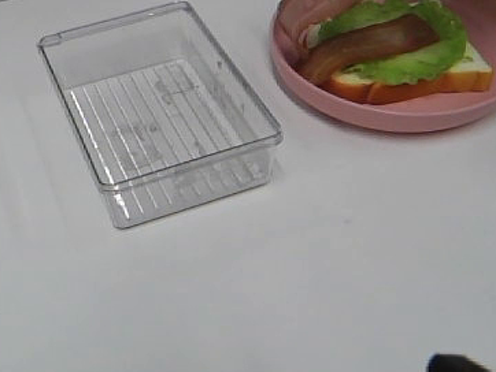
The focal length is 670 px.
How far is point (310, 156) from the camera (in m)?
0.52
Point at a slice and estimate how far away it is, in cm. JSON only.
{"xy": [470, 74], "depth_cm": 53.2}
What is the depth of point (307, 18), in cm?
56.7
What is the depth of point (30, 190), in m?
0.51
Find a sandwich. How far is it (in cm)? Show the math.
Pixel: (398, 48)
Edges: (302, 61), (468, 39)
Span in the image = √((468 - 302)² + (61 - 39)²) = 167 px
Actual span ≈ 13.2 cm
Depth = focal length · actual span / span in the image = 670 · 13.2 / 167 = 53.0 cm
